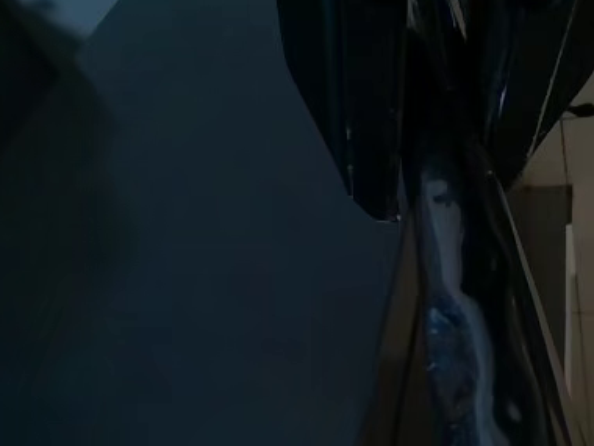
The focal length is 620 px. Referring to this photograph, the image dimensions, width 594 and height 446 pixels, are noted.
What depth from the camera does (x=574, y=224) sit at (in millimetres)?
1009

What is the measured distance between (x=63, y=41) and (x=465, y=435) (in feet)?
3.635

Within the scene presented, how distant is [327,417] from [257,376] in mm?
53

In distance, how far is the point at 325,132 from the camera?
81mm

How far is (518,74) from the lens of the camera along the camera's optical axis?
0.237 ft

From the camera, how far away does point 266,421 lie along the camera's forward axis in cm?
33.0

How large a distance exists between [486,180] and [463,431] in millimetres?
30

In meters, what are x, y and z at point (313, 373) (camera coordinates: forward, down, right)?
(0.340, 0.083, 0.009)

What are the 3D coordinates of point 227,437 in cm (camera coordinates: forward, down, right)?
(33.2, 11.5, -3.8)

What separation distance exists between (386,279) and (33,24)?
34.95 inches

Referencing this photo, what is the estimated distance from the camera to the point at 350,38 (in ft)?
0.218

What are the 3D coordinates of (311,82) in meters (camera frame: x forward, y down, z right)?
(0.076, -0.017, 0.002)

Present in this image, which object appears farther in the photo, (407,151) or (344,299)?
(344,299)

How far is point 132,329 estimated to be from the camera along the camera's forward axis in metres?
0.423

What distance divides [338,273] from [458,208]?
1.026 ft

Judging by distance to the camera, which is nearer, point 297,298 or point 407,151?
point 407,151

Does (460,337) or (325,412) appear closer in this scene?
(460,337)

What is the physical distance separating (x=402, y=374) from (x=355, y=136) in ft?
1.008

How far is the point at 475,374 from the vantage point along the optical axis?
0.199 ft

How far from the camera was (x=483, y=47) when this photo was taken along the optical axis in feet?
0.249

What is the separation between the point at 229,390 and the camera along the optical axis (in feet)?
1.156
